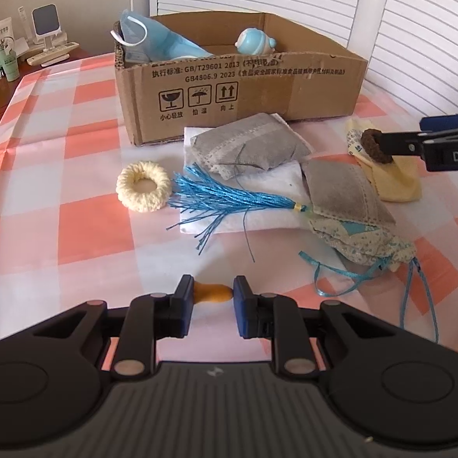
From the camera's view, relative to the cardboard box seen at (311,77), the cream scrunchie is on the left.
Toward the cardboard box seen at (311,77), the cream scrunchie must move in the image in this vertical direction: up.
